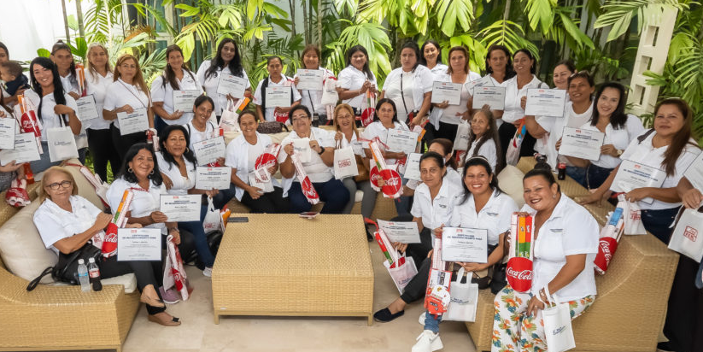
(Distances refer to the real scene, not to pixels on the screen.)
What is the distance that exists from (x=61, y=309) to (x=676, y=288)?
128 inches

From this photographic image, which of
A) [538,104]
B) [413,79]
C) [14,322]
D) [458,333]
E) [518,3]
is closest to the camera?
[14,322]

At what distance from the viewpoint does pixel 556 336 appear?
2.86 m

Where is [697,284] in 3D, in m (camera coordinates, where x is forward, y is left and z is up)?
(2.92, -1.64, -0.52)

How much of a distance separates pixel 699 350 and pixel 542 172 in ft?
4.16

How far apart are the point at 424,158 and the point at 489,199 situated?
43 cm

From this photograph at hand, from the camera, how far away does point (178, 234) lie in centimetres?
356

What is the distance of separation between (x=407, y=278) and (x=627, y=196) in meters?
1.33

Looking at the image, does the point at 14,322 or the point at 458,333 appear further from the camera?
the point at 458,333

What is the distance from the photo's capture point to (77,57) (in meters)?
5.94

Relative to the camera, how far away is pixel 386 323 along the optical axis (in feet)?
11.3

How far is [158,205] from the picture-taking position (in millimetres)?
3445

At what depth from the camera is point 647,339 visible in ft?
10.4

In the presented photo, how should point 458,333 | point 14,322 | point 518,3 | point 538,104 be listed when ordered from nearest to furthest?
point 14,322, point 458,333, point 538,104, point 518,3

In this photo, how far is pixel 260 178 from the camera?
164 inches

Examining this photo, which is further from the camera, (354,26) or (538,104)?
(354,26)

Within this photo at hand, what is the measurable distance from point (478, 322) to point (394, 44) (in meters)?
4.37

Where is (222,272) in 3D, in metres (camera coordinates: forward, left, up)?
(3.20, 0.74, -0.56)

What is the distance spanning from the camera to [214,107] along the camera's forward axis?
16.5ft

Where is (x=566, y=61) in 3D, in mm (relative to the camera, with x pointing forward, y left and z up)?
(4375, -1565, 840)

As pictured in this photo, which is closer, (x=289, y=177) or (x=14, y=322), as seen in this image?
(x=14, y=322)

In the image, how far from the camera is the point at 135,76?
437cm

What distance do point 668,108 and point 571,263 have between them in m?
1.04
